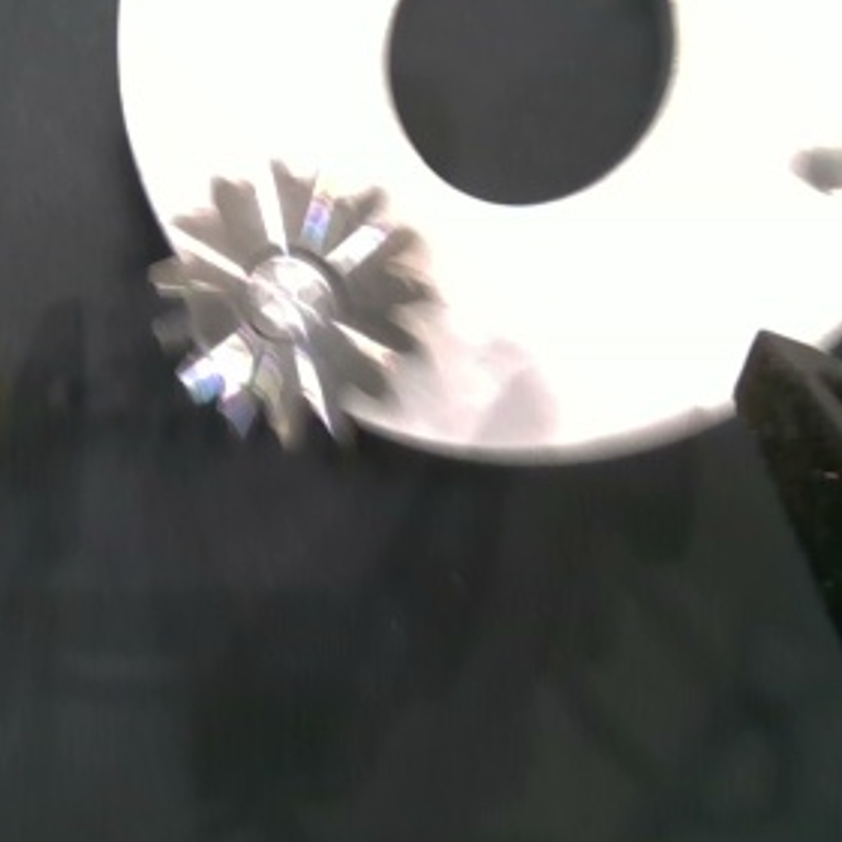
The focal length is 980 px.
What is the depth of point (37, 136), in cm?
17.5
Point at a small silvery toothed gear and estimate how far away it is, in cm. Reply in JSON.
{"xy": [296, 281], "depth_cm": 14.1}
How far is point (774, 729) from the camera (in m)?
0.193
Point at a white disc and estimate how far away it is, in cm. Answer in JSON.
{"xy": [614, 287], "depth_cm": 16.6}
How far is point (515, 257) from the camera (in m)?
0.166
